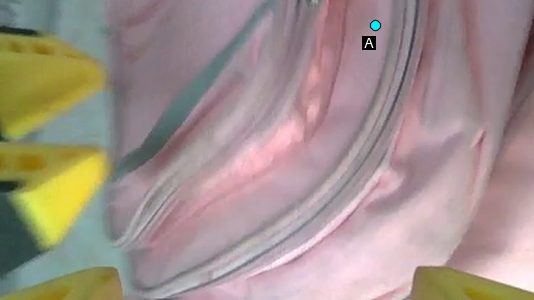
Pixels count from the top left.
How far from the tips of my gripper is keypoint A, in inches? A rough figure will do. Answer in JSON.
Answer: {"answer_in": 6}
